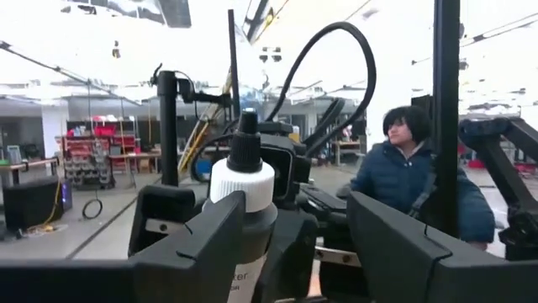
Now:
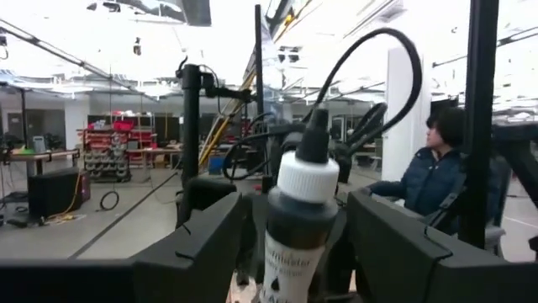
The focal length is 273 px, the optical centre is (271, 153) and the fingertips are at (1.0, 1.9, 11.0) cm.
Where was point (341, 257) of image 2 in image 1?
[298, 260]
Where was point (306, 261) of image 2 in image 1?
[243, 274]
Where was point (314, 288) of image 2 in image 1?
[258, 299]
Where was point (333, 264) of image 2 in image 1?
[287, 270]
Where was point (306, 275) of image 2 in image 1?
[245, 288]
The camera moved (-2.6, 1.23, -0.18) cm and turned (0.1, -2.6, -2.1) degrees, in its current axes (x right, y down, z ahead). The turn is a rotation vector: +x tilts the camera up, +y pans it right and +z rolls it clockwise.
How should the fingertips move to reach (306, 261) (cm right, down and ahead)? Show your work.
In image 1: (243, 274)
Lens distortion: small
With the camera's turn undone = (243, 274) rotated by (-0.1, 2.6, 2.1) degrees = (251, 273)
Disparity in x = 251 − 306 = -55 px
Pixels from centre = 251 − 271 = -20 px
Depth = (focal length × move right − pixels from centre × move ahead) ÷ disparity = (273 × (-2.6) − (-20) × (-0.18)) ÷ (-55) = (-709.8 − 3.6) ÷ (-55) = -713.4 ÷ (-55) = 13.0 cm
Right of the camera = (x − centre x) × depth ÷ focal length = (306 − 271) × 13.0 ÷ 273 = 1.7 cm
Down from the camera = (y − centre y) × depth ÷ focal length = (261 − 153) × 13.0 ÷ 273 = 5.1 cm
From the fingertips = (right, down, depth) − fingertips = (1.7, 5.1, 13.0) − (1.0, 1.9, 11.0) = (0.7, 3.2, 2.0) cm
Between the fingers? no
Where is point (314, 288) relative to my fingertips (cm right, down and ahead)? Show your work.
In image 1: (258, 299)
Lens distortion: small
With the camera's turn undone = (258, 299) rotated by (-0.1, 2.6, 2.1) degrees = (265, 299)
Disparity in x = 265 − 314 = -49 px
Pixels from centre = 265 − 271 = -6 px
Depth = (focal length × move right − pixels from centre × move ahead) ÷ disparity = (273 × (-2.6) − (-6) × (-0.18)) ÷ (-49) = (-709.8 − 1.08) ÷ (-49) = -710.88 ÷ (-49) = 14.5 cm
Right of the camera = (x − centre x) × depth ÷ focal length = (314 − 271) × 14.5 ÷ 273 = 2.3 cm
Down from the camera = (y − centre y) × depth ÷ focal length = (288 − 153) × 14.5 ÷ 273 = 7.2 cm
From the fingertips = (right, down, depth) − fingertips = (2.3, 7.2, 14.5) − (1.0, 1.9, 11.0) = (1.3, 5.3, 3.5) cm
Between the fingers? no
